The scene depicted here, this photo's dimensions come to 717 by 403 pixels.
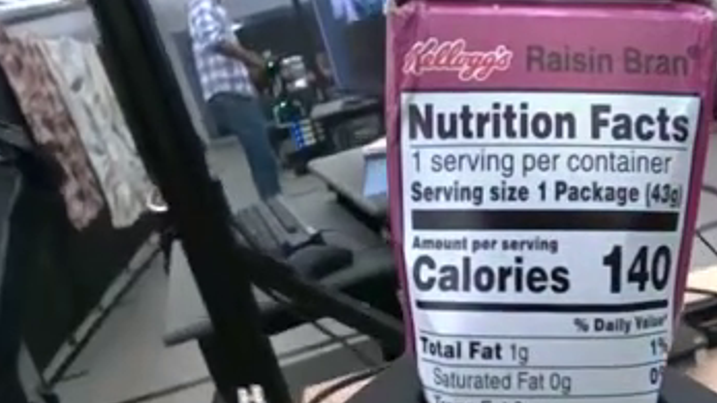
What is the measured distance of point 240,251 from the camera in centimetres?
58.8

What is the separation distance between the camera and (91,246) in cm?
456.9

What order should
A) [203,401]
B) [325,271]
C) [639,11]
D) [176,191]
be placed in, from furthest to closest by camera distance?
[203,401] > [325,271] > [176,191] > [639,11]

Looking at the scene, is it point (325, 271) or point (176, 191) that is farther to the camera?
point (325, 271)

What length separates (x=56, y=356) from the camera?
12.469 feet

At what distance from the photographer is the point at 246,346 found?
0.605 m

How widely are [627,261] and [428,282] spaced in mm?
23

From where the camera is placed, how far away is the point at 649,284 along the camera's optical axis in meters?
0.072

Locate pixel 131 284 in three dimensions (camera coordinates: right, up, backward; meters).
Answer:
(-1.598, -0.606, -5.034)

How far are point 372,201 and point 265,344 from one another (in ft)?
1.781

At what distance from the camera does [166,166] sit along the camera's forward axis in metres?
0.571

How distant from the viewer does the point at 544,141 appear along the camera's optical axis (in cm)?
7.2

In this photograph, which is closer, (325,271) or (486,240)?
(486,240)

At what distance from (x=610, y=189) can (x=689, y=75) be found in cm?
1.4

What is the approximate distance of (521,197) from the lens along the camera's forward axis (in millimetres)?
73

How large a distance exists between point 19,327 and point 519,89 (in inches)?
26.97

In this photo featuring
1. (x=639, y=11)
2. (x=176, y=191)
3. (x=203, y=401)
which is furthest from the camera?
(x=203, y=401)

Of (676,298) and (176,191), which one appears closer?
(676,298)

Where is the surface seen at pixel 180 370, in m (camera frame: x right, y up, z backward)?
(-0.832, -0.813, -3.277)

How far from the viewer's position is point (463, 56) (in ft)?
0.237

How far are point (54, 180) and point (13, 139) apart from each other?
0.053m

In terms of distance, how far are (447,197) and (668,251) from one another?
0.026m

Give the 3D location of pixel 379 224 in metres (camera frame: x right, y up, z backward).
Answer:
(0.039, -0.040, -1.137)
